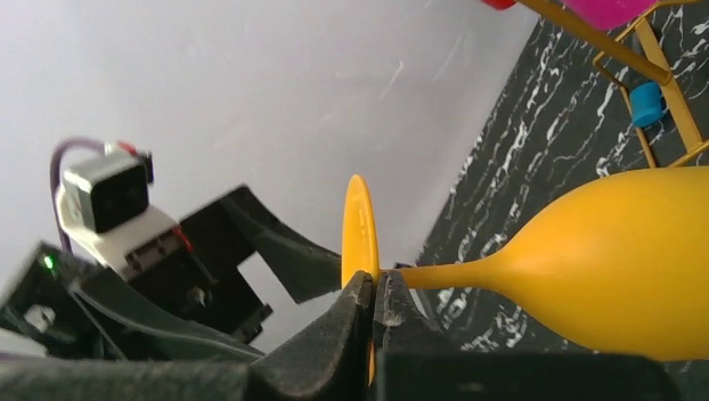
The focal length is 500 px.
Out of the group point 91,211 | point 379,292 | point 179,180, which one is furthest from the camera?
point 179,180

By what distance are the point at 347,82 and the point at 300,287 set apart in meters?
0.382

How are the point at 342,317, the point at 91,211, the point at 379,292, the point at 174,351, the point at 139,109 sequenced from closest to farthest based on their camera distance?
the point at 342,317 → the point at 379,292 → the point at 174,351 → the point at 91,211 → the point at 139,109

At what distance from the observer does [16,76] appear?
0.626 meters

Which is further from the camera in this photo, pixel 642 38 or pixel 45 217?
pixel 45 217

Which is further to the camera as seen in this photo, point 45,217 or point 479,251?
point 45,217

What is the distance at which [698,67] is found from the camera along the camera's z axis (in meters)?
0.385

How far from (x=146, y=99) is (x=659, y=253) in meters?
0.629

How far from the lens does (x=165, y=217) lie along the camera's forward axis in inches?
13.78

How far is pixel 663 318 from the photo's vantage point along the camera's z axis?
0.522 ft

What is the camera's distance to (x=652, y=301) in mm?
160

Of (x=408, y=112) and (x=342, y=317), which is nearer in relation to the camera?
(x=342, y=317)

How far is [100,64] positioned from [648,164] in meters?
0.615

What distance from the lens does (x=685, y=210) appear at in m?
0.164

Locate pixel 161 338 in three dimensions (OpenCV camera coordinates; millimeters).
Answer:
(-108, 78, 284)

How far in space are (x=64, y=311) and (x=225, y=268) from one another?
0.107 m

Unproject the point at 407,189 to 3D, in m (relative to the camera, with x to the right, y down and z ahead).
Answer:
(0.082, -0.016, 0.751)

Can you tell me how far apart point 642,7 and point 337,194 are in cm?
55.7

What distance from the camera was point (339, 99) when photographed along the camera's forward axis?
0.681 m

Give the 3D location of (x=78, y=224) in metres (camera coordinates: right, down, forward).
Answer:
(-0.171, 0.016, 0.323)

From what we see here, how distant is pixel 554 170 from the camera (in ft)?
1.700

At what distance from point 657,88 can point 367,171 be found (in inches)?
16.05

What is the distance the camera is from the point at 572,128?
51.1 centimetres
